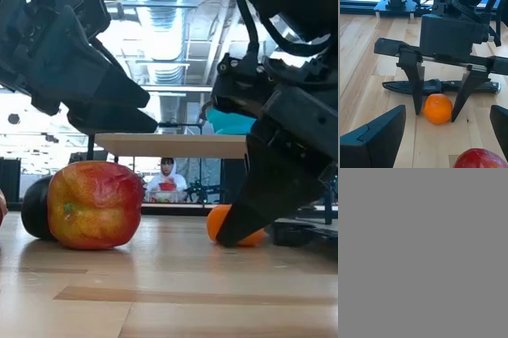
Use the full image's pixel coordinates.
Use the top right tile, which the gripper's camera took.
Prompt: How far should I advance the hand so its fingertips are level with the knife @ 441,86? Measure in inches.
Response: 5.4 in more.

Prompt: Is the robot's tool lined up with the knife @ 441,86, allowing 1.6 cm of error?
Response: No

